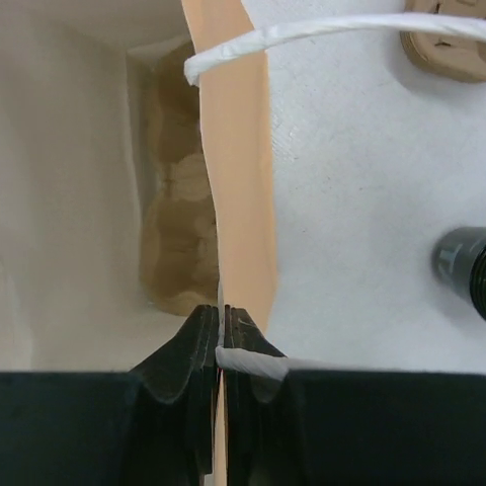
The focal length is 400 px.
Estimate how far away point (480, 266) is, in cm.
30.5
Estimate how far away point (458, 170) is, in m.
0.391
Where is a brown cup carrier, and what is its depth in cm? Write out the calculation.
Location: (179, 270)
Endpoints: (169, 55), (181, 315)
Size in the image = √((181 − 169)² + (315 − 55)²) = 260 px
True size ≈ 21.1 cm
Depth = focal length × true size ÷ size in the image = 400 × 21.1 ÷ 260 = 32.5 cm
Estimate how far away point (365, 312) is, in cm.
41.6
